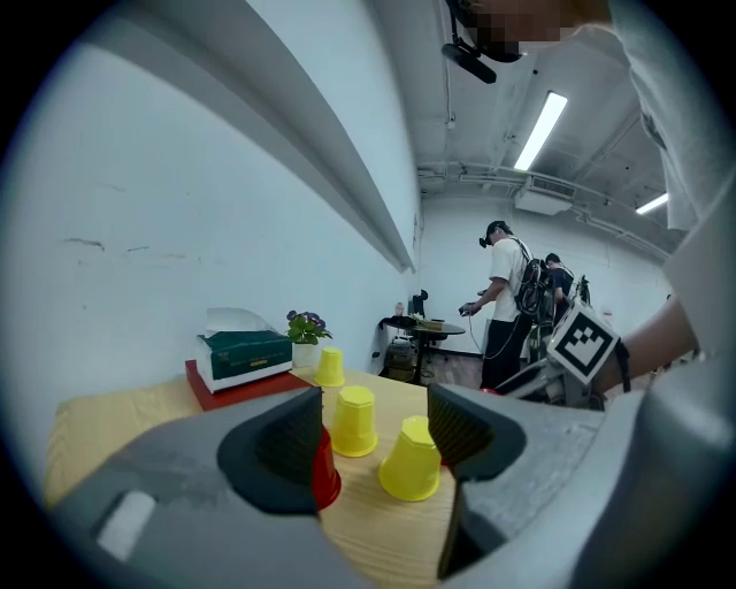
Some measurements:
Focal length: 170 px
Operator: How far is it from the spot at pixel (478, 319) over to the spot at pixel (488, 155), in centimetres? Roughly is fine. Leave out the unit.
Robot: 266
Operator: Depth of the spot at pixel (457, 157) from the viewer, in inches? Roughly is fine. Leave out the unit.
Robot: 81
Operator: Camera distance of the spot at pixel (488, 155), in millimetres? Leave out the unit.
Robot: 1851
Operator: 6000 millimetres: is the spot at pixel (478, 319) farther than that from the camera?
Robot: No.
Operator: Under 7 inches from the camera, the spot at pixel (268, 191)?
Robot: No.
